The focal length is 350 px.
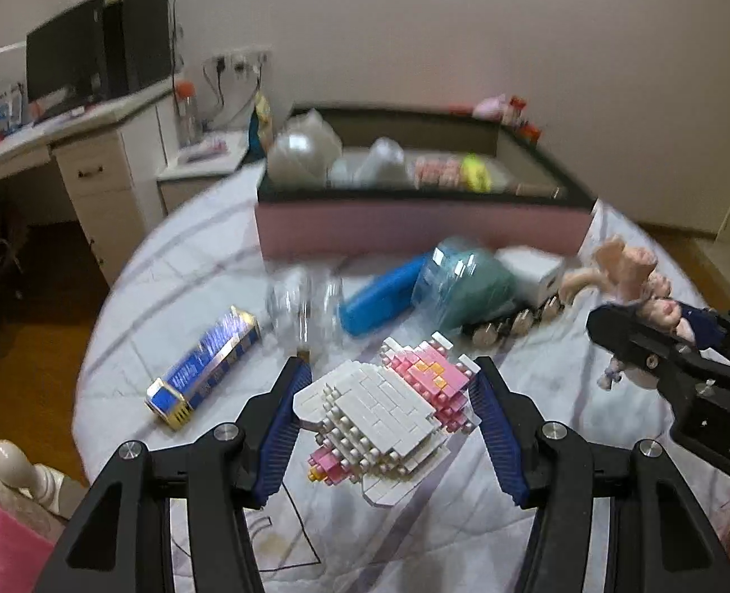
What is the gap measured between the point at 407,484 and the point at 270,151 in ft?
0.743

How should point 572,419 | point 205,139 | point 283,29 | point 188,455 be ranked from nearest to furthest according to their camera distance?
point 188,455 → point 572,419 → point 283,29 → point 205,139

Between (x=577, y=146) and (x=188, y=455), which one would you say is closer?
(x=188, y=455)

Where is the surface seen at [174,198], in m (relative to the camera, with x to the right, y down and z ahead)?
(-0.664, -0.324, 1.032)

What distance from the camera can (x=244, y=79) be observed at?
108.3cm

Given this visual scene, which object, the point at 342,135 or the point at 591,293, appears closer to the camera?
the point at 591,293

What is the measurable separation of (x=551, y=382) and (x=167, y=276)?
0.897 feet

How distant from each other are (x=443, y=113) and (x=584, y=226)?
0.805ft

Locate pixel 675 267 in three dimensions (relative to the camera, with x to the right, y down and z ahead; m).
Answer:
(0.347, -0.026, 0.271)

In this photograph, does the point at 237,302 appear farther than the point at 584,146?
No

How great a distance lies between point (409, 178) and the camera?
279mm

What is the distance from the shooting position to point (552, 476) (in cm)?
6.0

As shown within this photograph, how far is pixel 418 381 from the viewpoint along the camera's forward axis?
0.328 ft

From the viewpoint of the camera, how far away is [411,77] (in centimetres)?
114.9

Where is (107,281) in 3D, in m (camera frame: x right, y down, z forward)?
(-1.000, -0.040, 1.068)

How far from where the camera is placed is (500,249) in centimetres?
26.8

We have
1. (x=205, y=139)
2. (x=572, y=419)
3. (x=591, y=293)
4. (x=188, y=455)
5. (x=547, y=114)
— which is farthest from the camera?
(x=547, y=114)

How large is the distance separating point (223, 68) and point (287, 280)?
1280 mm

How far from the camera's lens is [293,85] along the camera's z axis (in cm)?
114.3

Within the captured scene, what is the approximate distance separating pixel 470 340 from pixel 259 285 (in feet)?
0.471

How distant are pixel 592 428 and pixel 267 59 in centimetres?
141.9

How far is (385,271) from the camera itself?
248 millimetres

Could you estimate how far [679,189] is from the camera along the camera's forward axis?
151.3cm
